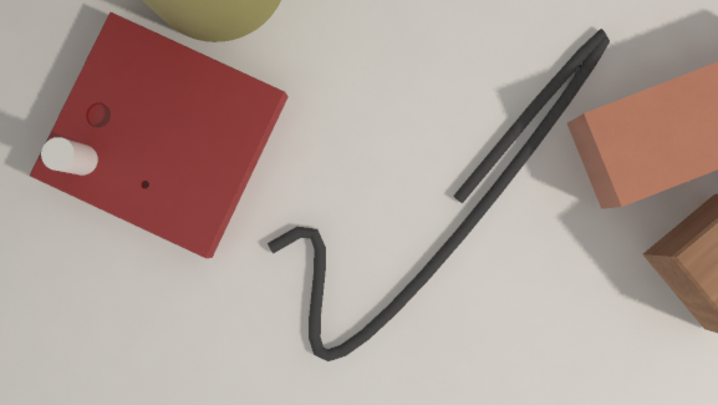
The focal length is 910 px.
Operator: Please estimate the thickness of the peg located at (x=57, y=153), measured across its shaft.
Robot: 0.6 in
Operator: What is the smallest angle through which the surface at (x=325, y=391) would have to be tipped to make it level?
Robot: 0 degrees
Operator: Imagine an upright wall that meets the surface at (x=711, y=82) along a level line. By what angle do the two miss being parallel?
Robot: 90 degrees
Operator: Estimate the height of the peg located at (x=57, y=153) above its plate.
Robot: 1.4 in
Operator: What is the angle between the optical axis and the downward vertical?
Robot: 2 degrees
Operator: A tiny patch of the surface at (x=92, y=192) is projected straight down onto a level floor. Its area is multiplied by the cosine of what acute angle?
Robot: 0 degrees
